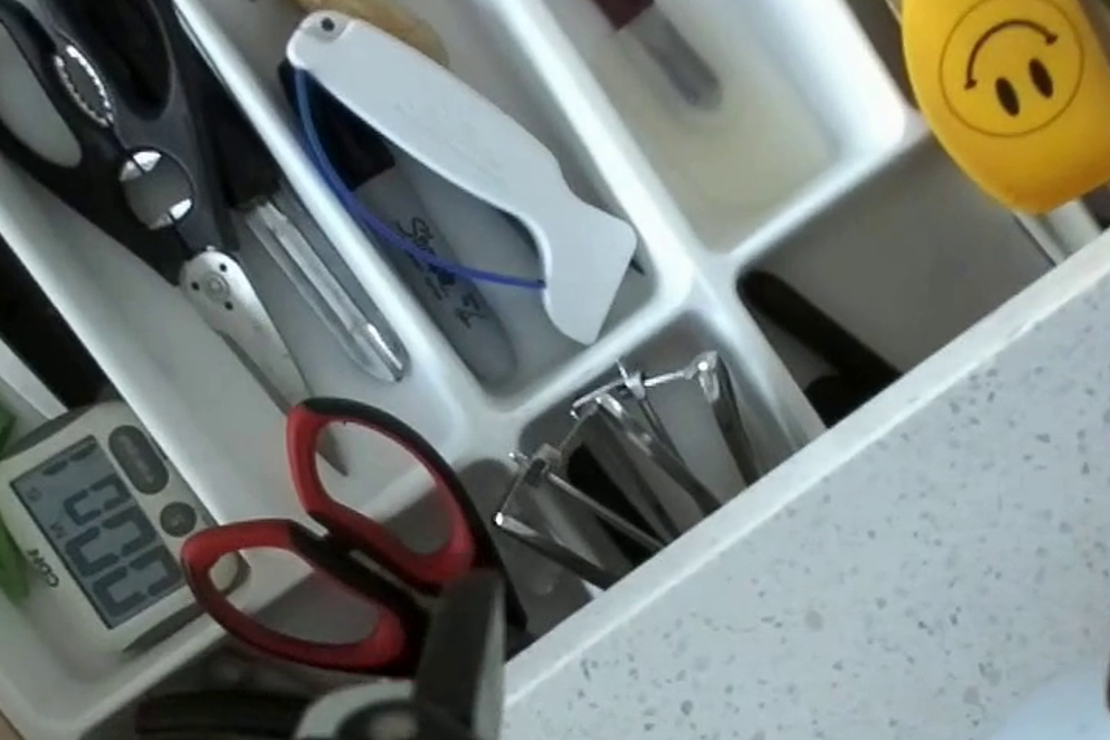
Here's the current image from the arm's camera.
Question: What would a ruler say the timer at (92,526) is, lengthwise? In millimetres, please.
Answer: I'd put the timer at (92,526) at 87mm.

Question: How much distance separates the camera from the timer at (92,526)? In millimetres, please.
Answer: That's 410mm.

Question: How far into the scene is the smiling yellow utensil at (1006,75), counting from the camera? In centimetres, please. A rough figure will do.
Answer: Looks like 40cm.

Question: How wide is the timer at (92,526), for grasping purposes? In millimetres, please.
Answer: Looks like 59mm.

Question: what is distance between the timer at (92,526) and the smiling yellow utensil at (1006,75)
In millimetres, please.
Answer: The distance is about 361mm.

